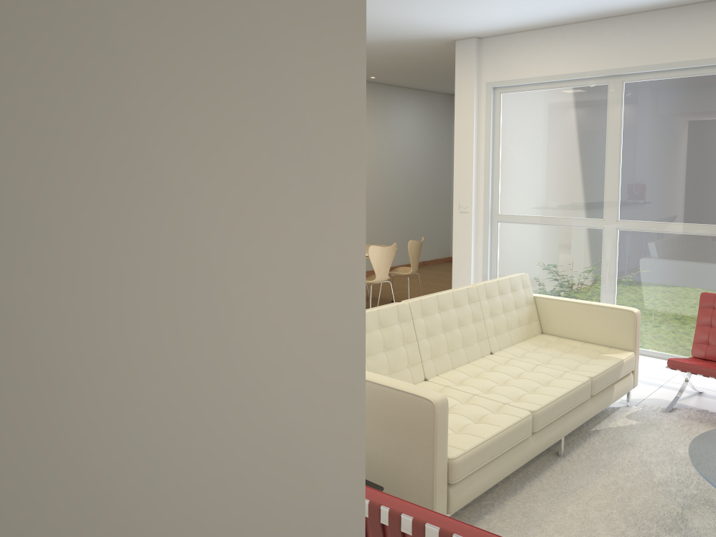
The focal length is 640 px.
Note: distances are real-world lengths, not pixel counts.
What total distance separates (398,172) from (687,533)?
8.37 metres

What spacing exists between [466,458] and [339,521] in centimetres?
291

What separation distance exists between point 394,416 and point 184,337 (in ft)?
9.47

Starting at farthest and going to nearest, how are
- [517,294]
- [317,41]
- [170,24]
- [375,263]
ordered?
1. [375,263]
2. [517,294]
3. [317,41]
4. [170,24]

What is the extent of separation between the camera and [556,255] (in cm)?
659

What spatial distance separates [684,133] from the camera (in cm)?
564

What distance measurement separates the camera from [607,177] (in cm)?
613

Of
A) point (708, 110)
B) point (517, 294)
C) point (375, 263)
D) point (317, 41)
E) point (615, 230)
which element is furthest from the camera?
point (375, 263)

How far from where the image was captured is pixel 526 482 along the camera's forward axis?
362 centimetres

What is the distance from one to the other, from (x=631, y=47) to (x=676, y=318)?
2.53m

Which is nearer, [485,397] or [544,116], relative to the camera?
[485,397]

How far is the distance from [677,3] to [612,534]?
450 centimetres

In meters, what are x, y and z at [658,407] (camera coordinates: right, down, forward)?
(2.20, 1.02, 4.75)

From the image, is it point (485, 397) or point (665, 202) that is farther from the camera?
point (665, 202)

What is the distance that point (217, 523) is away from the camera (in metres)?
0.21

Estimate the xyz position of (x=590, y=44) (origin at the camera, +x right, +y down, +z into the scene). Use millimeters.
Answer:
(2242, -2161, 6019)

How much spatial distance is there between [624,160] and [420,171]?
5.61 meters

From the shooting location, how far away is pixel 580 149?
628 centimetres

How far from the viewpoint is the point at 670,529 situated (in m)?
3.18

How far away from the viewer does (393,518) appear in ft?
5.89

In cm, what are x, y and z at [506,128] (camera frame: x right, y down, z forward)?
(161, -152, 680)

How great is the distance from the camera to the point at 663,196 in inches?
229
